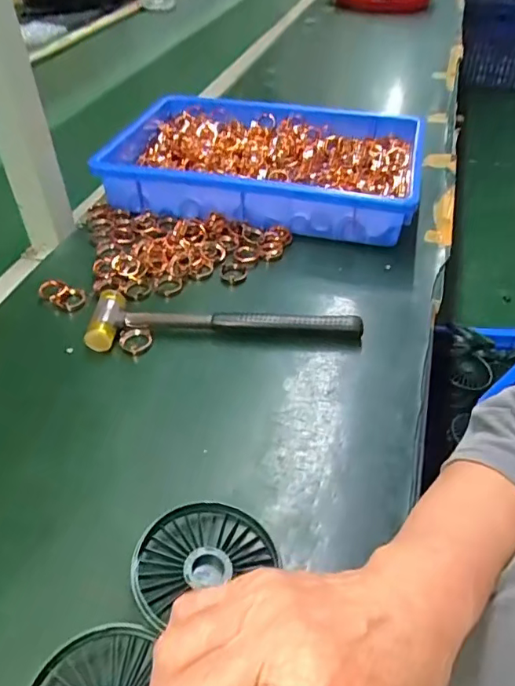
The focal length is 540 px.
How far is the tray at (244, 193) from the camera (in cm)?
67.1
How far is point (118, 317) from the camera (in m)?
0.471
